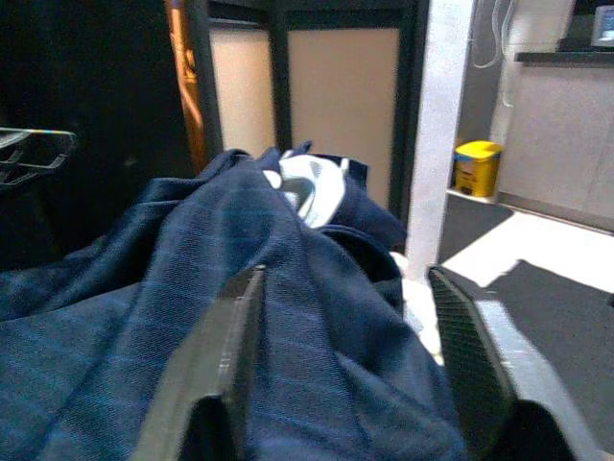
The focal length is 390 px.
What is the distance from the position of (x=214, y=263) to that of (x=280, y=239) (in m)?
0.03

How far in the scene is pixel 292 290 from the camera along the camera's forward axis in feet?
0.41

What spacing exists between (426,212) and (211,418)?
105.2 cm

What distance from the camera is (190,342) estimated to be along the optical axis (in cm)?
7.7

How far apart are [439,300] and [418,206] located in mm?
965

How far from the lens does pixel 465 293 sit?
0.298 feet

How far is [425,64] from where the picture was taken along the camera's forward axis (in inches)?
35.76

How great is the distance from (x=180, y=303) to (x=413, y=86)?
910 millimetres

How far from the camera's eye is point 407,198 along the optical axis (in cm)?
99.3

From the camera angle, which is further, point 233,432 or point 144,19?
point 144,19

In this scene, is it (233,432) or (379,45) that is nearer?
(233,432)

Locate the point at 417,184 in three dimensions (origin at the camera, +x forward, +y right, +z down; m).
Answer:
(1.004, 0.283, -0.102)

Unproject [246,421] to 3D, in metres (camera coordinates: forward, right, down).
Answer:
(0.078, -0.012, 0.040)

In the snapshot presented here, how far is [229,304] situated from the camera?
86 mm

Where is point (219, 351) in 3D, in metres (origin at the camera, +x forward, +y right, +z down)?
(0.074, -0.017, 0.024)

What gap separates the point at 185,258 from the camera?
13.2cm

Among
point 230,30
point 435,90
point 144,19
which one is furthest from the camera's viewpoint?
point 435,90

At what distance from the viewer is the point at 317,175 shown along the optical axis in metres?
0.22

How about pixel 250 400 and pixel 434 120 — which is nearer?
pixel 250 400

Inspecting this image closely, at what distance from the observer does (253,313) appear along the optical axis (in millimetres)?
90

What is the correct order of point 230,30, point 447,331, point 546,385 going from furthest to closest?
point 230,30
point 447,331
point 546,385

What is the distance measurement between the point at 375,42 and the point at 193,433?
0.94m

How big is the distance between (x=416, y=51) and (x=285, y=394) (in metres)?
0.93
